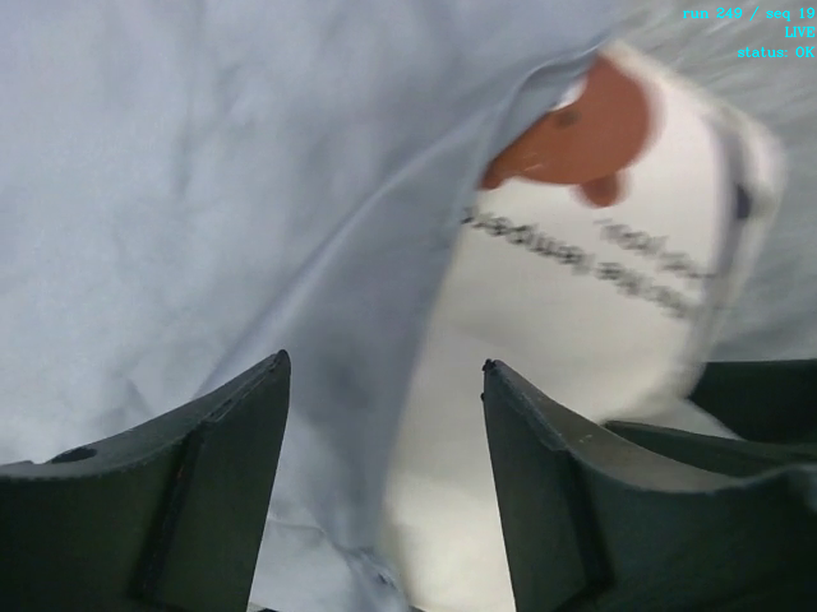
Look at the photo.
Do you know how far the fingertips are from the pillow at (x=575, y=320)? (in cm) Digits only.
10.3
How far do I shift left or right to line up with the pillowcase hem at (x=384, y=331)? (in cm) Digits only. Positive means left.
0.3
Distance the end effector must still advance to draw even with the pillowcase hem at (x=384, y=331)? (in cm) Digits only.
3.9
